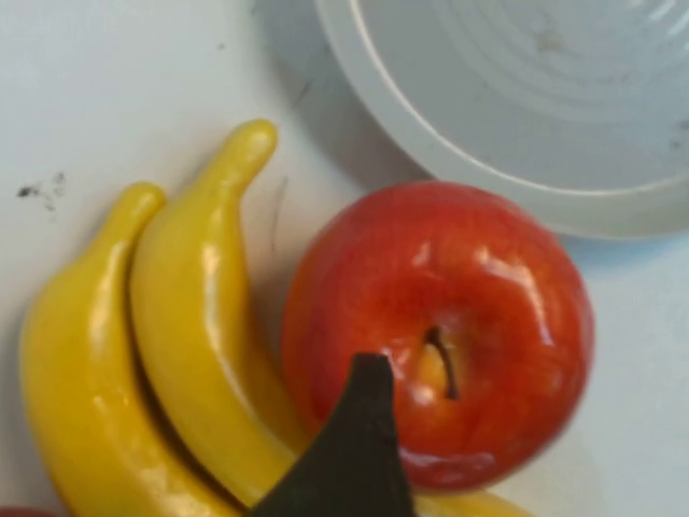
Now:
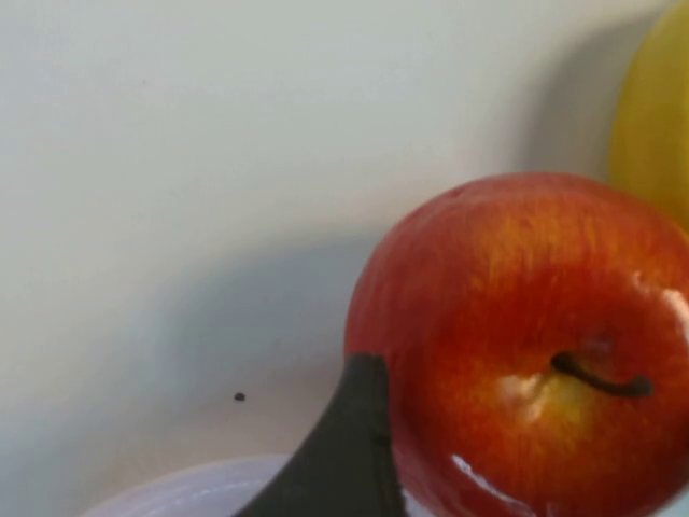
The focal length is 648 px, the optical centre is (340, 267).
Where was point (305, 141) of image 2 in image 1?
out of view
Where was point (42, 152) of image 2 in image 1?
out of view
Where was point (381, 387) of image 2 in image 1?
on the gripper
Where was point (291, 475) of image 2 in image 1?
on the gripper
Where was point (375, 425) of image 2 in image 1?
on the gripper
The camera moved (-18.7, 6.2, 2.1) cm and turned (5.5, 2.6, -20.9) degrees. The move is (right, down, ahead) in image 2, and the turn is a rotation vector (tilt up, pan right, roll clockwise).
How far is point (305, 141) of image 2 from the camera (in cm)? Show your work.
Match in image 1: out of view, so can't triangulate
Estimated depth ≈ 19.0 cm
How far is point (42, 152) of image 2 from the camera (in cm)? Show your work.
Match in image 1: out of view, so can't triangulate
Estimated depth ≈ 18.9 cm
